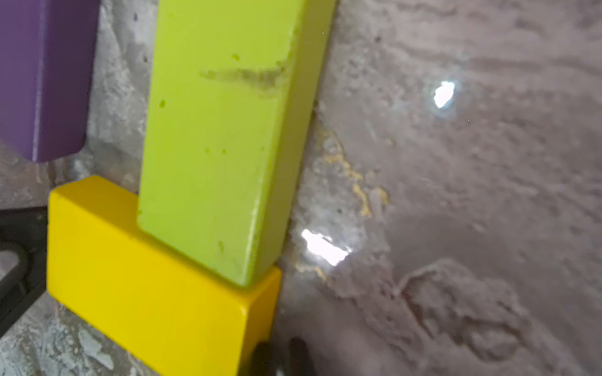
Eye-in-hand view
Q1. distance camera point column 93, row 82
A1. I'd say 10.6 cm.

Q2. Guess how far point column 390, row 201 is from the lens.
A2. The depth is 8.2 cm.

Q3. I need to know if point column 253, row 252 is closer than 5 cm to the camera. (Y/N)
A3. N.

Q4. From where this photo was taken, how far away is point column 350, row 263?
A4. The depth is 9.0 cm.

Q5. What is the distance between the camera and point column 302, row 253?
A5. It's 9.4 cm away.

Q6. From where this photo was taken, how far away is point column 383, row 253?
A6. It's 8.6 cm away.

